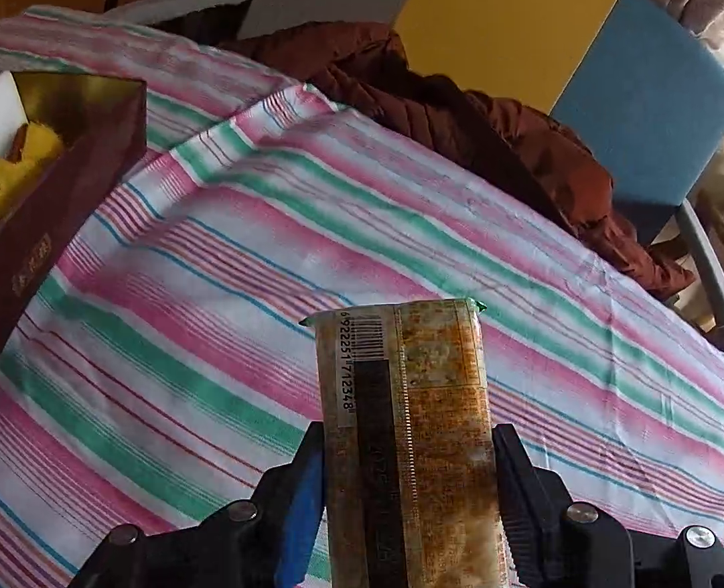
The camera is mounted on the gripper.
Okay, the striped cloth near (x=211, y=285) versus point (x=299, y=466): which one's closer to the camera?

point (x=299, y=466)

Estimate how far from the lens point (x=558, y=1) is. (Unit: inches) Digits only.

24.0

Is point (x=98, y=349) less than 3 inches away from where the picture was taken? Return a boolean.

false

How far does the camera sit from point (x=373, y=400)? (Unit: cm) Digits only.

10.8

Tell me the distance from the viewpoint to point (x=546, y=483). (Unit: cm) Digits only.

8.2

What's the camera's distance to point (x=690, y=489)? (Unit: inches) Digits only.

8.3

